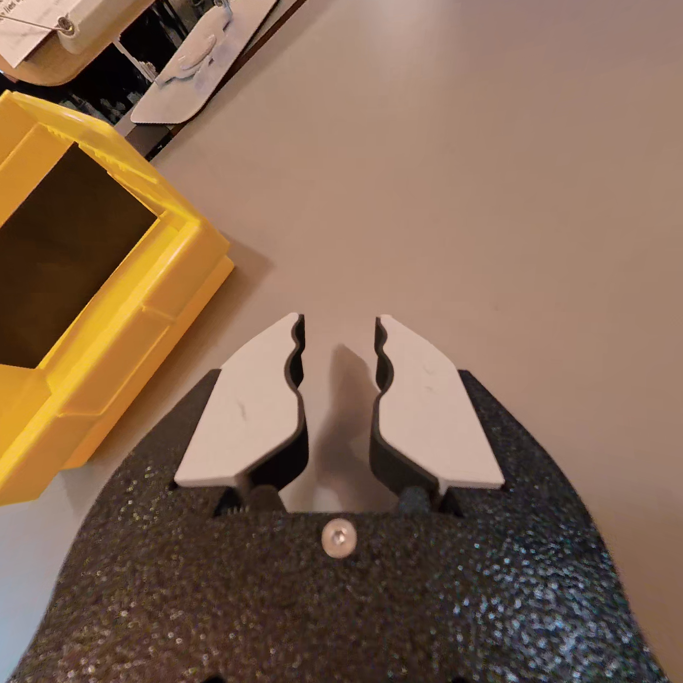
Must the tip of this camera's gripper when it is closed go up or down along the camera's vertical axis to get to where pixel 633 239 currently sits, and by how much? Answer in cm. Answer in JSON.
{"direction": "up", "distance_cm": 3.5}

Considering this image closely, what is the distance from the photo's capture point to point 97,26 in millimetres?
252

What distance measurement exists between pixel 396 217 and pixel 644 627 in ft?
0.67

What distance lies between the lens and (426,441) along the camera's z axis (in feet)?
0.23

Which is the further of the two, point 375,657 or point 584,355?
point 584,355

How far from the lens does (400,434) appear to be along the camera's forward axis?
0.07m

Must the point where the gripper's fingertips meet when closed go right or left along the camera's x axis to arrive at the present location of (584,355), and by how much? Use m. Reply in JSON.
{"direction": "right", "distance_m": 0.104}

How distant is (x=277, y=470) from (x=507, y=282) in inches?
5.45

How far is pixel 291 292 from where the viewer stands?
0.20 m

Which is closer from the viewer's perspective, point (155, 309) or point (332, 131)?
point (155, 309)

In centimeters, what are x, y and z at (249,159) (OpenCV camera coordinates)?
(-8.6, -17.0, 26.8)

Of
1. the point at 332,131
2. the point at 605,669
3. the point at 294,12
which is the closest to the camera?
the point at 605,669

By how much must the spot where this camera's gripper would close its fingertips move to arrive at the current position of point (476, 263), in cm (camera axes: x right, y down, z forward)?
(7.3, -3.1, 1.0)

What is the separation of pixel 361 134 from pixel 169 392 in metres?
0.24

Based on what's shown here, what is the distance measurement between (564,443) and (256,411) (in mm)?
120

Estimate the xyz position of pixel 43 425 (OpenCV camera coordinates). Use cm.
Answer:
(-16.7, 4.7, 16.1)

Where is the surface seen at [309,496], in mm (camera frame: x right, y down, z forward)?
(-16, 78, 145)

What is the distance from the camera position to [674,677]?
0.09 metres

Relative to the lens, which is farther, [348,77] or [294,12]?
[294,12]

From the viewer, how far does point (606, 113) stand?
154mm

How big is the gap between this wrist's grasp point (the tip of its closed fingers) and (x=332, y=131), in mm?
186

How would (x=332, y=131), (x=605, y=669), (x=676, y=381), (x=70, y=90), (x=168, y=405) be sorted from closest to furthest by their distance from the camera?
(x=605, y=669), (x=676, y=381), (x=168, y=405), (x=332, y=131), (x=70, y=90)

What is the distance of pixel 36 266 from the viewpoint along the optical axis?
0.23m

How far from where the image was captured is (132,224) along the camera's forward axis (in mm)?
269

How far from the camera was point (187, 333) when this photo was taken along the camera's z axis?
8.64 inches

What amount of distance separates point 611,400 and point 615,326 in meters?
0.03

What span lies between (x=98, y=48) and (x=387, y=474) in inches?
17.14
